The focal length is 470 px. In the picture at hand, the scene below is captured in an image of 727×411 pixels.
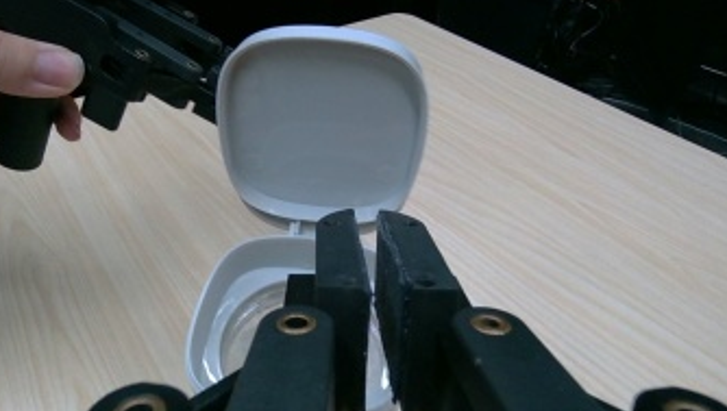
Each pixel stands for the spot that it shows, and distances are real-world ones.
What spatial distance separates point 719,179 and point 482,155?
0.662 feet

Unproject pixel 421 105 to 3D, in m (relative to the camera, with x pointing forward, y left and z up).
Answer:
(0.176, -0.021, 0.036)

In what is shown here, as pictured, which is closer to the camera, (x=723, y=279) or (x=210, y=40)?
(x=210, y=40)

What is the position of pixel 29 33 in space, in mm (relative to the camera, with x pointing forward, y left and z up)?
(174, 129, 67)

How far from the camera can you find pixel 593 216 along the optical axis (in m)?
0.375

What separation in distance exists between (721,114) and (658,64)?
33.9 centimetres

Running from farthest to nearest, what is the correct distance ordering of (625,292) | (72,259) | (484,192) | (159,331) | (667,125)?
(667,125) > (484,192) > (625,292) > (72,259) > (159,331)

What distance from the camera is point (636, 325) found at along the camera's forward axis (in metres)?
0.302

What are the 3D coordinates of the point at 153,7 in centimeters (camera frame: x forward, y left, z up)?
(22.3, 10.2, 9.6)

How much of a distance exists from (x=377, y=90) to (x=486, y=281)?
7.28 inches

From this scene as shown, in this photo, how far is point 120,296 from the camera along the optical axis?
10.90 inches

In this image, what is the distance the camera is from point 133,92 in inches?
7.27

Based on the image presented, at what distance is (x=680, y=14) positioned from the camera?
1560mm

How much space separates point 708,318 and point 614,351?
7.5 centimetres

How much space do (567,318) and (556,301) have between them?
13mm

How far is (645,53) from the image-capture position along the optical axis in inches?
66.22

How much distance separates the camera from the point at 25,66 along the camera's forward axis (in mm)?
169

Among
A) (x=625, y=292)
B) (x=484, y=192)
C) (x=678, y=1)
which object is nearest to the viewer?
(x=625, y=292)

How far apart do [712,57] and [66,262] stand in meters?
2.080

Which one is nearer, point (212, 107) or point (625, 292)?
point (212, 107)

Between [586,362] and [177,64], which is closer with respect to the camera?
[177,64]

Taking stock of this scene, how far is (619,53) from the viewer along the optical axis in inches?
70.51

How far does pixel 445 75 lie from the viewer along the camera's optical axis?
20.94 inches
